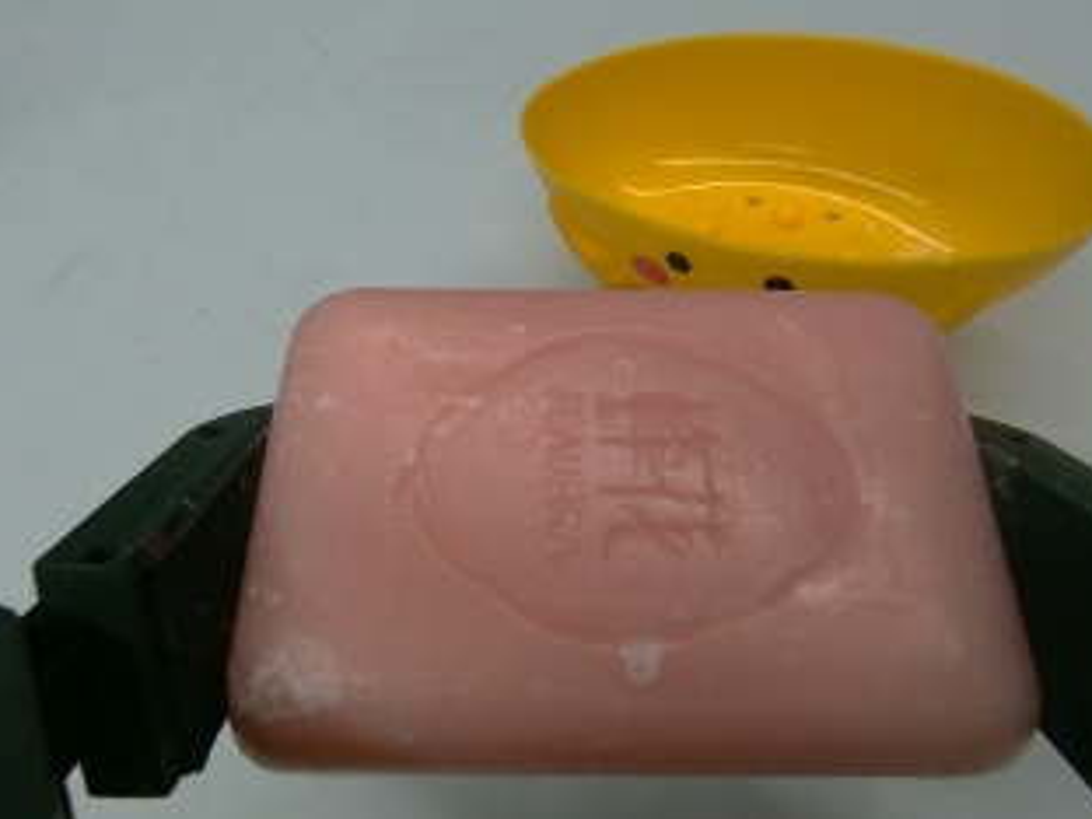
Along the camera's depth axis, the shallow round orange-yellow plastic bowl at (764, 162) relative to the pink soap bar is farther.
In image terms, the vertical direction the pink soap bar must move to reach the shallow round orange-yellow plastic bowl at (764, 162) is up.
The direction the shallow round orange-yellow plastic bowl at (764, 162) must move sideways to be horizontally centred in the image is left.
